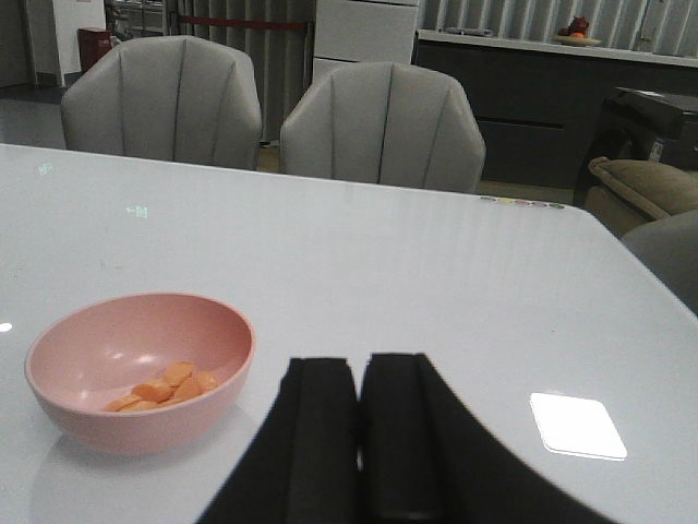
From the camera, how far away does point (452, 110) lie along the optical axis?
1.189 meters

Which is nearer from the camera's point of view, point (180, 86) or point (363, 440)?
point (363, 440)

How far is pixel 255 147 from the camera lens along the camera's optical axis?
1.226 metres

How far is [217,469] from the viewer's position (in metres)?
0.331

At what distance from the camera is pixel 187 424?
0.304 m

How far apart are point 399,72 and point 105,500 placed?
1.130 metres

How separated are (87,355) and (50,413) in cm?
7.6

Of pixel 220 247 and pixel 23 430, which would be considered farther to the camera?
pixel 220 247

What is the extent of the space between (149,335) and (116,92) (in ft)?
3.415

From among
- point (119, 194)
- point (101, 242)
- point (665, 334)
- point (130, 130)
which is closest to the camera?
point (665, 334)

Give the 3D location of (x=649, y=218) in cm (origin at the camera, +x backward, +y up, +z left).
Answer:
(-120.2, 6.7, -67.3)

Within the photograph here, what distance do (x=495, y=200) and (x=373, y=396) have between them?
2.636ft

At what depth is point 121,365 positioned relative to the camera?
38.5 cm

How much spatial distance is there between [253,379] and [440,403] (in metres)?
0.334

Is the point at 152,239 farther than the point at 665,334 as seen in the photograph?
Yes

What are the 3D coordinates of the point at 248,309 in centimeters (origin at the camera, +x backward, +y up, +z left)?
(-50.4, -5.6, 9.2)

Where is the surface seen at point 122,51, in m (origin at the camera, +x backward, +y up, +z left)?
(-1.269, 0.462, 0.524)

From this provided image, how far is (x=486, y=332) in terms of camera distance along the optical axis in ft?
1.651

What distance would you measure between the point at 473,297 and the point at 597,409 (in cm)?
17.4

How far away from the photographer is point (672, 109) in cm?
146.1

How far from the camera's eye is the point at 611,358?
1.586 feet

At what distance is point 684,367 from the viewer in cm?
48.1

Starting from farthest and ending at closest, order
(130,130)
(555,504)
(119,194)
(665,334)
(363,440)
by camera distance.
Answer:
(130,130)
(119,194)
(665,334)
(363,440)
(555,504)
